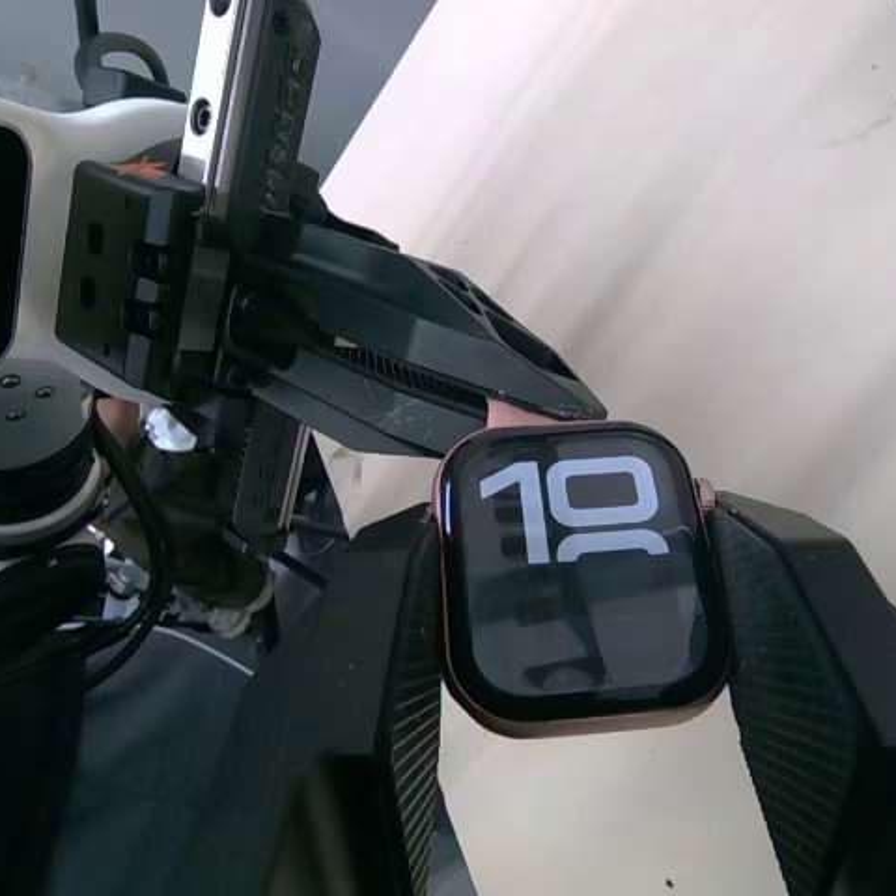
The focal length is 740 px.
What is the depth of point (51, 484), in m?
0.264
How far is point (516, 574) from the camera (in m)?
0.090
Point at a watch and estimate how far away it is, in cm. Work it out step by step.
Position in the image: (581, 579)
Edge pixels: (564, 425), (593, 730)
Size in pixels = √((593 − 564)² + (730 − 425)²) = 306 px
True size ≈ 3.8 cm
Distance = focal length × true size / size in pixels = 740 × 3.8 / 306 = 9.2 cm
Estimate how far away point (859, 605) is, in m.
0.067
